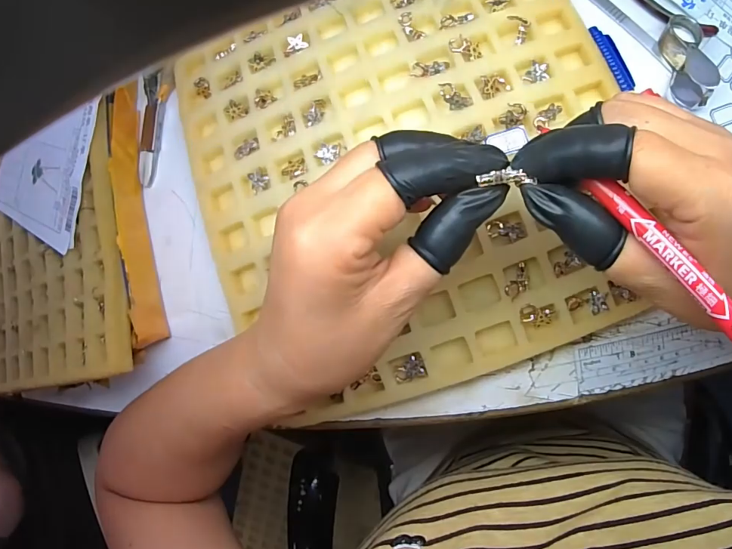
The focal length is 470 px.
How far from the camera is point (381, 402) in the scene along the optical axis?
25.6 centimetres

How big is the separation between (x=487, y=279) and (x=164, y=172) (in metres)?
0.233

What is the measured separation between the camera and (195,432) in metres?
0.220

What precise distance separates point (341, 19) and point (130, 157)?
0.178 meters

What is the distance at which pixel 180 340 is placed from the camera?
0.300 m

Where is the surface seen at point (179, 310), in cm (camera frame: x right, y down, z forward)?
(-13.0, 2.7, 30.4)

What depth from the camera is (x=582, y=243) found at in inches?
5.80

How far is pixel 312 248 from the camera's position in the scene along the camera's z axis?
0.488ft

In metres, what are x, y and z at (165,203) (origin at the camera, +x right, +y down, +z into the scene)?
(-0.144, -0.046, 0.306)

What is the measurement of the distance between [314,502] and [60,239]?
1.221 feet

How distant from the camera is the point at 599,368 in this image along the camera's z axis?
23.3 cm

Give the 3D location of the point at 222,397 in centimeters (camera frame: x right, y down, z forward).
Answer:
(-6.8, 5.8, 20.5)

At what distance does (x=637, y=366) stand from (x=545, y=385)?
55mm

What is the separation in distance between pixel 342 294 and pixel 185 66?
0.766 ft

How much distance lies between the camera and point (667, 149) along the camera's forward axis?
0.382ft

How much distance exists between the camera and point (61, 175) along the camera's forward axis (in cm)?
28.2

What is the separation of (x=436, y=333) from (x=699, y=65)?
0.212 meters

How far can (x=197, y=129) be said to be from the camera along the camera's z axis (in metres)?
0.285
